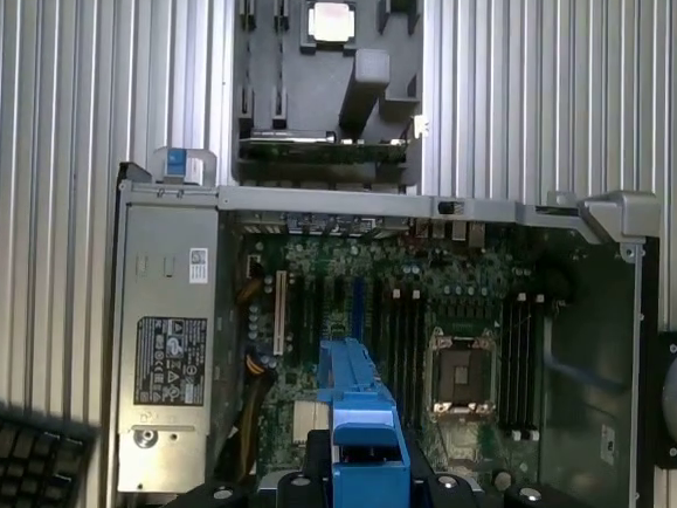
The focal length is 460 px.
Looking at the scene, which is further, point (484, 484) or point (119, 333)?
point (484, 484)

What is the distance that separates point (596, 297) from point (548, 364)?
0.114 metres

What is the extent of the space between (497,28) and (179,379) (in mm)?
508

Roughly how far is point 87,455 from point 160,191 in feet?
1.063

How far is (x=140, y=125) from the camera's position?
0.493m

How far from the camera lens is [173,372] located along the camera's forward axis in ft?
1.071

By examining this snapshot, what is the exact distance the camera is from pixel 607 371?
402 mm

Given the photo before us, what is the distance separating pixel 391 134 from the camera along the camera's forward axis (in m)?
0.511

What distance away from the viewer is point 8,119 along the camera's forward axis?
482mm

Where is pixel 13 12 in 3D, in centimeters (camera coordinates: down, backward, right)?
(-26.1, -48.9, -35.1)

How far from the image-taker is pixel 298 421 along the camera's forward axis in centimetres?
47.0

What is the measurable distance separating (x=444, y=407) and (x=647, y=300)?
222mm

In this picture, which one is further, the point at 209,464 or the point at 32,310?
the point at 32,310

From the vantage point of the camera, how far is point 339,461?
0.348 feet

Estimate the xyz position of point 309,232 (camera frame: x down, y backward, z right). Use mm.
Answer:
(-22, -465, -30)

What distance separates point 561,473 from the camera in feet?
1.536

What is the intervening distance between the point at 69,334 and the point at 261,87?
33.5 centimetres

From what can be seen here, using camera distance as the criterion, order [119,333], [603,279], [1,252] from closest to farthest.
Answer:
[119,333] < [603,279] < [1,252]

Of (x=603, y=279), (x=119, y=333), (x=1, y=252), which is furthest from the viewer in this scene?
(x=1, y=252)

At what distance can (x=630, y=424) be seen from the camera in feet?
1.212

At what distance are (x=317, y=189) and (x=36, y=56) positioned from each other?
0.335 m

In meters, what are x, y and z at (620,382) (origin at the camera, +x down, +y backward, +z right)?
(0.107, -0.384, 0.235)

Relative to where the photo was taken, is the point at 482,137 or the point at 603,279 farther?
the point at 482,137
